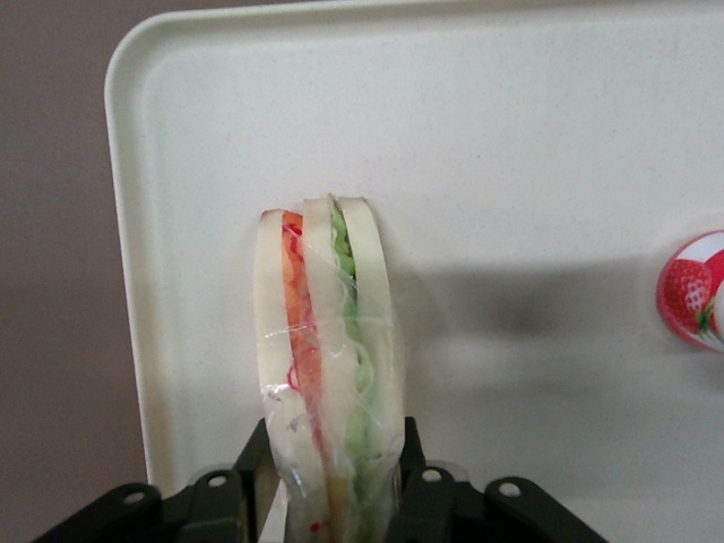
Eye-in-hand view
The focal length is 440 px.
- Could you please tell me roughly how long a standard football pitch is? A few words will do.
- About 105 metres
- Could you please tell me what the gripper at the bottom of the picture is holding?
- A wrapped sandwich
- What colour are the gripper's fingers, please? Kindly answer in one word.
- Black
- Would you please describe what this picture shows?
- A black gripper holds a sandwich in clear wrapping over a white tray, with a round item decorated with strawberries at the right edge.
- Distance from the end of the fingers to the tray at pixel <509, 136>, please.
- 13.3cm
- In the gripper's frame, where vertically is the sandwich at pixel <328, 339> compared with the gripper's line of pointing?
- up by 3.8cm
